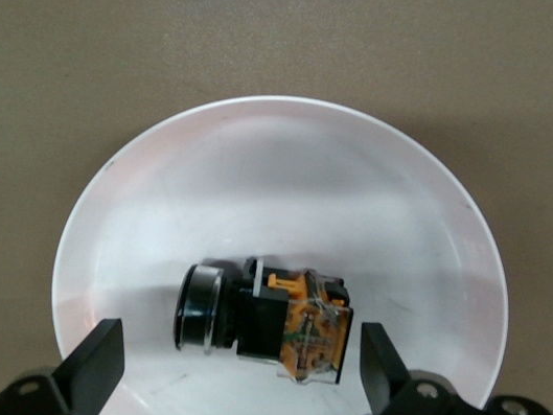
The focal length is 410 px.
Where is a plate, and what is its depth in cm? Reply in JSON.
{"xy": [294, 182], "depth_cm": 16.9}
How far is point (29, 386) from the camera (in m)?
0.11
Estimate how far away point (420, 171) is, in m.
0.15
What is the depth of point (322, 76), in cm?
16.3
